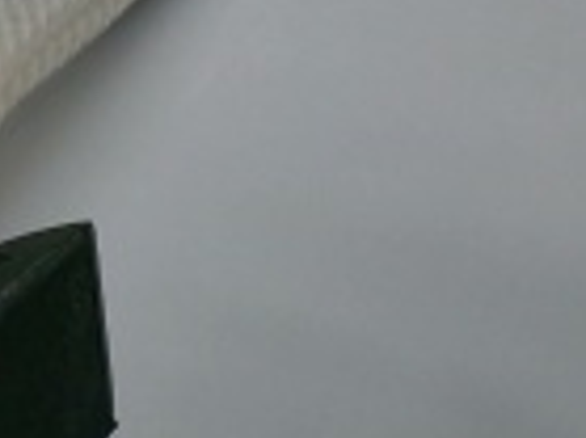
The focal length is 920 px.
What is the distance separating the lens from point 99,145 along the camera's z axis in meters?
0.20

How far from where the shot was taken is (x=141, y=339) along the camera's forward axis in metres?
0.16

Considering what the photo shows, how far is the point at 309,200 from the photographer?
182 mm

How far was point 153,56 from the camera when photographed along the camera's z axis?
0.711ft

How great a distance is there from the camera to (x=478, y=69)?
0.21 m

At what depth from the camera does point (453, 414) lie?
0.479ft

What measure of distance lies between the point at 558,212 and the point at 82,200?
3.67 inches

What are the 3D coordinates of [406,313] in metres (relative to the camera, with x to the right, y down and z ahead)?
(0.020, 0.017, 0.161)

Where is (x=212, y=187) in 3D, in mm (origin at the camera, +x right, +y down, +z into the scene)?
(-15, -6, 186)

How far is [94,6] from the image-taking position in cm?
20.6

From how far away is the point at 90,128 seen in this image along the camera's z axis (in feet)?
0.65

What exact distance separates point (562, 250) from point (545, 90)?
5.0cm

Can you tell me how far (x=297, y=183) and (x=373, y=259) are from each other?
25 millimetres

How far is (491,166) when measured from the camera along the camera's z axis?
187 mm

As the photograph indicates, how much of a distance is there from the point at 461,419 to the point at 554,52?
0.11 m

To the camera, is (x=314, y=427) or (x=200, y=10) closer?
(x=314, y=427)

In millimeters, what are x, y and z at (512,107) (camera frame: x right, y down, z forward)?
(49, -25, 200)

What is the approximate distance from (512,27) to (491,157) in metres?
0.05
